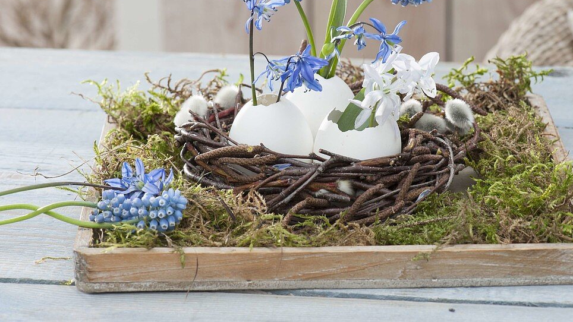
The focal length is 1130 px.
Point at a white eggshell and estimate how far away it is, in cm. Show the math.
Pixel: (358, 139)
Edges: (315, 137), (401, 142)
Size in the image = √((401 - 315)² + (142 - 137)²) = 86 px
Physical size ≈ 4.7 cm
Depth = focal length × physical size / size in the image = 1130 × 4.7 / 86 = 61.8 cm
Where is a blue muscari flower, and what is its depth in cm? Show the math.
Pixel: (141, 210)
Edges: (94, 210), (183, 210)
Size in the image = 183 - 94 = 89 px
Physical size ≈ 4.6 cm
Depth = focal length × physical size / size in the image = 1130 × 4.6 / 89 = 58.4 cm
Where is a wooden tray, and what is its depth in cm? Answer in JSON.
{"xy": [340, 261], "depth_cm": 57.4}
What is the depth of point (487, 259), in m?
0.576
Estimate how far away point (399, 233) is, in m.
0.592
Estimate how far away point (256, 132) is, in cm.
62.8
